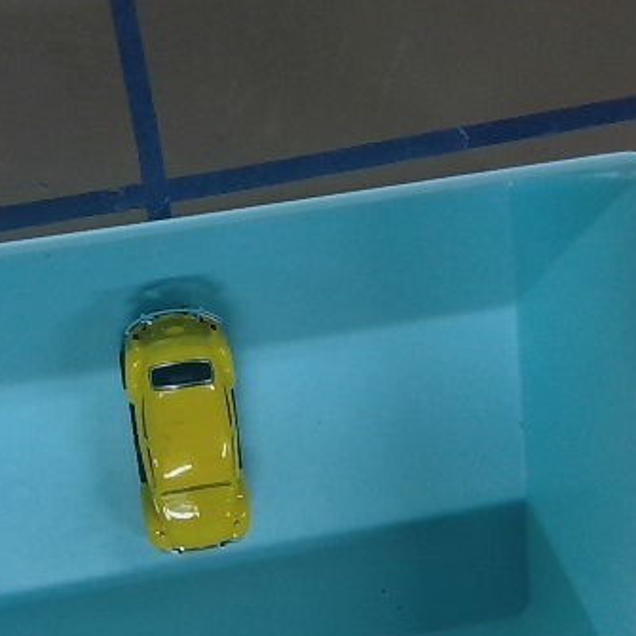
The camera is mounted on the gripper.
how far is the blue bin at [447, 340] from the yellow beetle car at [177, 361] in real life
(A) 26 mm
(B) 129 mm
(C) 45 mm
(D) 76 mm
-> B
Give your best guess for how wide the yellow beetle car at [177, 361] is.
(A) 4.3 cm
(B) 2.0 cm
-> A
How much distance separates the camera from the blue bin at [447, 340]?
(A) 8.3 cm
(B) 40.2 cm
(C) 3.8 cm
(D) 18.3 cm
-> B
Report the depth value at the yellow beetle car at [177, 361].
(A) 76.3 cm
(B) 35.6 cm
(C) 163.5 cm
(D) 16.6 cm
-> B
